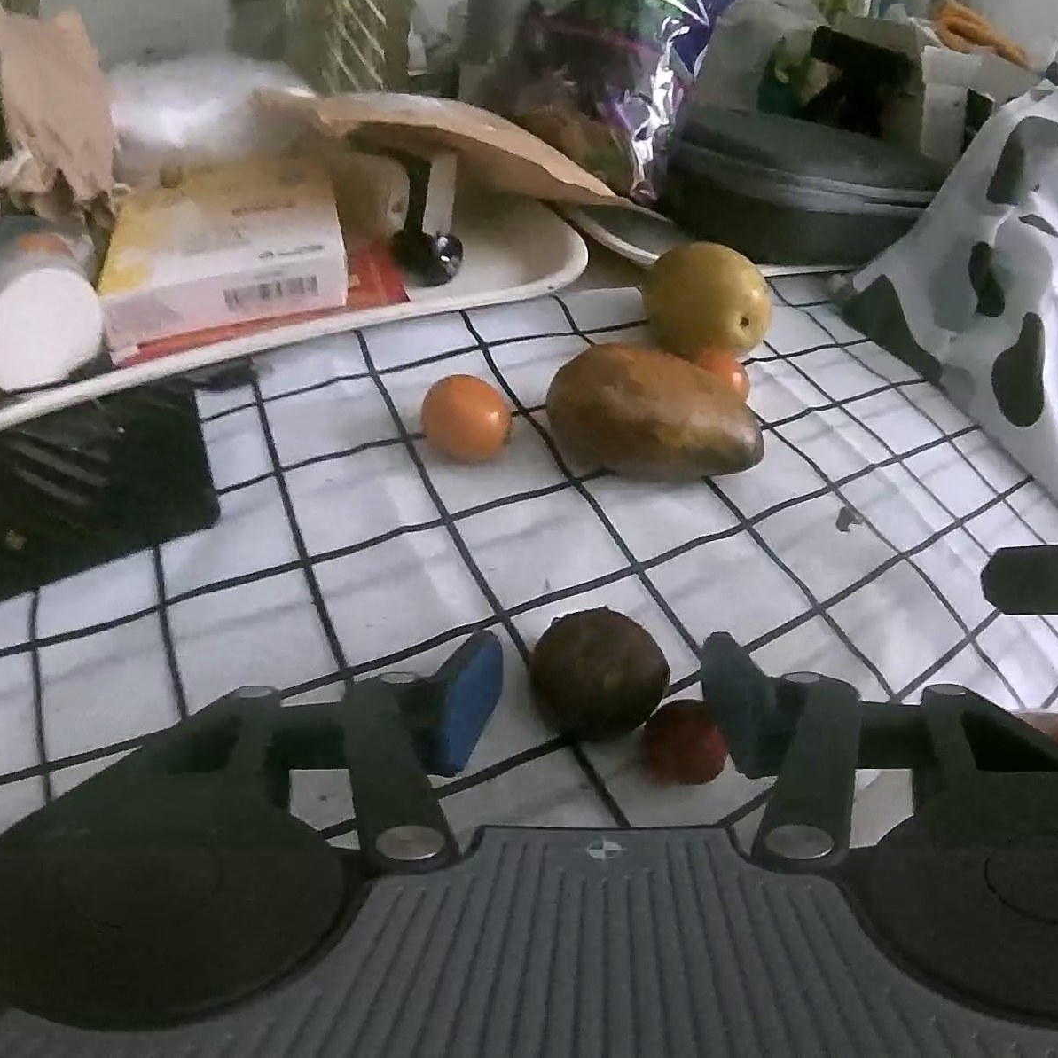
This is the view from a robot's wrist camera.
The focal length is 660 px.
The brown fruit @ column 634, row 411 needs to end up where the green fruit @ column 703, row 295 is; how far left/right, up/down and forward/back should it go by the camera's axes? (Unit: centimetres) 3.1 cm right; 5.4 cm up; 4.9 cm forward
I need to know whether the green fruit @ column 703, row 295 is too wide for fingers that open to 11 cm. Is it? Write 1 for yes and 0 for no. 0
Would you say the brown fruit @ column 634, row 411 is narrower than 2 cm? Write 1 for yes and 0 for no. 0
